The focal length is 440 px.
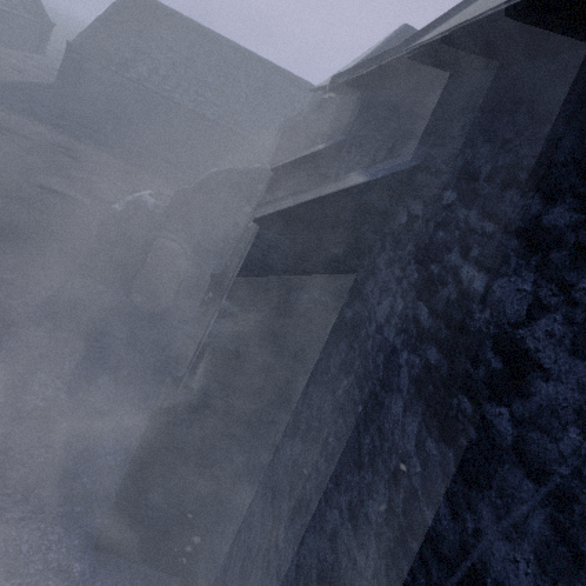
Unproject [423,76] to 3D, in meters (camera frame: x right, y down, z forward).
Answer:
(1.53, -2.54, 4.93)

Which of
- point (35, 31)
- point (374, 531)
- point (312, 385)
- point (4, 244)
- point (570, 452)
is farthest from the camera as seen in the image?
point (35, 31)

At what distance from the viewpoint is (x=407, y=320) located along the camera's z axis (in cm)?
311

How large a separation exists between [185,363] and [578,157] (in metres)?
8.89

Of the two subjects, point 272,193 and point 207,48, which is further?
point 207,48

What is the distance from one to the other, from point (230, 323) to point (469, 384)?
287 centimetres

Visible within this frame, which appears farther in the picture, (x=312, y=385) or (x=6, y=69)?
(x=6, y=69)

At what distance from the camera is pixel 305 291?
4.55 metres

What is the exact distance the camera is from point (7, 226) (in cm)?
1137

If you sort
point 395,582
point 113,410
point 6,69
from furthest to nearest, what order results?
point 6,69, point 113,410, point 395,582

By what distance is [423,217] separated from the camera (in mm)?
3518

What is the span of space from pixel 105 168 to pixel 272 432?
18125 mm

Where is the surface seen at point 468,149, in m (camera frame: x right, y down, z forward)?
(1.32, -1.09, 3.25)

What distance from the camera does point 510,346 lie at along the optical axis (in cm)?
208

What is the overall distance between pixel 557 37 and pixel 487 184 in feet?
2.93

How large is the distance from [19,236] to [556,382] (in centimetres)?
1262

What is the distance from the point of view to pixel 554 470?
1.66m

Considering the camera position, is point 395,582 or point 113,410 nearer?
point 395,582

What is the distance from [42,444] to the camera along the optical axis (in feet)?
22.2

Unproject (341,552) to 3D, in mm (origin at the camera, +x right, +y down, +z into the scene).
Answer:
(280, 1500, 2771)

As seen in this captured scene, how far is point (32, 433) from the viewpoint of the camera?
22.4 ft

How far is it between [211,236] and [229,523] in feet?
27.5

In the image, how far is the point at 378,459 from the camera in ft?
9.11
